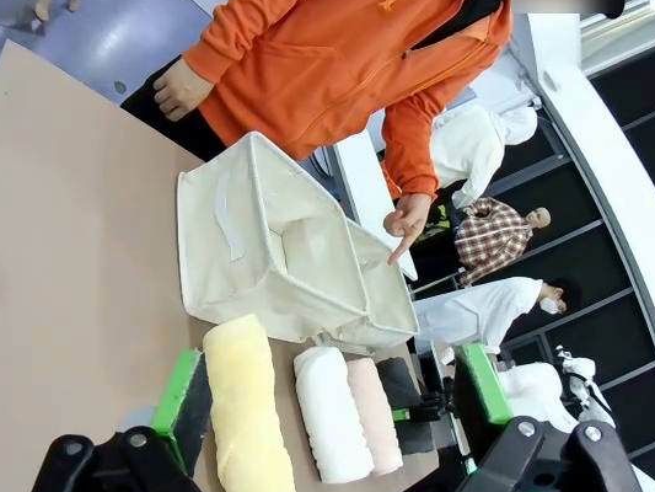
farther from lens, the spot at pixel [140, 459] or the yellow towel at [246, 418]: The yellow towel at [246, 418]
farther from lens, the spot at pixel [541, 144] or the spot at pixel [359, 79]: The spot at pixel [541, 144]
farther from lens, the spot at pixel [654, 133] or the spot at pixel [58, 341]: The spot at pixel [654, 133]
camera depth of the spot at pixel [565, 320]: 12.8 feet
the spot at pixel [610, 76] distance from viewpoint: 12.1 feet
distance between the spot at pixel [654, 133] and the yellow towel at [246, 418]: 15.0 feet
